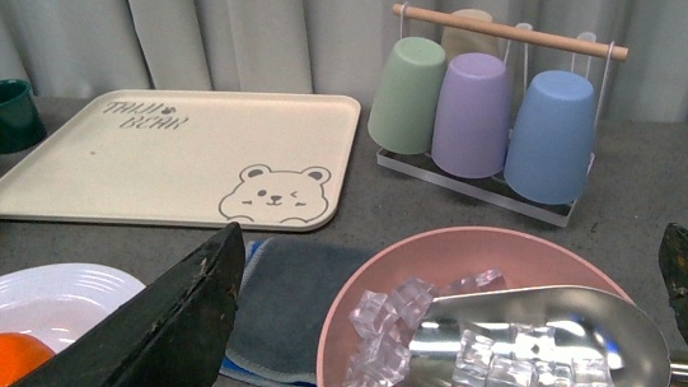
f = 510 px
remaining fingertip advance to the plate seen at [50, 295]?

about 20.8 centimeters

In this picture, the orange seen at [12, 358] is left of the gripper or right?

left

I need to point straight at the plate seen at [50, 295]. How much left/right, how much up/down?

left 29.6 centimeters / down 26.0 centimeters

What is the distance that the fingertips are from the pink bowl seen at [412, 276]?

about 27.5 centimeters

